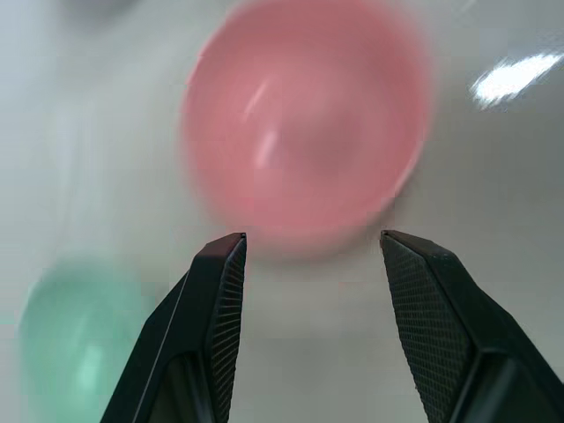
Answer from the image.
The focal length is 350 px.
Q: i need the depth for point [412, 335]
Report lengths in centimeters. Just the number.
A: 8.1
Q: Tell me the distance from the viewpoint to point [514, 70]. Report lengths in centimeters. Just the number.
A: 17.8
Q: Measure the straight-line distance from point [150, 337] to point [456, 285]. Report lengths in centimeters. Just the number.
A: 5.9
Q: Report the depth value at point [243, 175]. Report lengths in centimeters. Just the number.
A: 22.5
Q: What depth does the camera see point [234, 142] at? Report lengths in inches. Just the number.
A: 9.1
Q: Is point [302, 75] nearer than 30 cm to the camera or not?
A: Yes
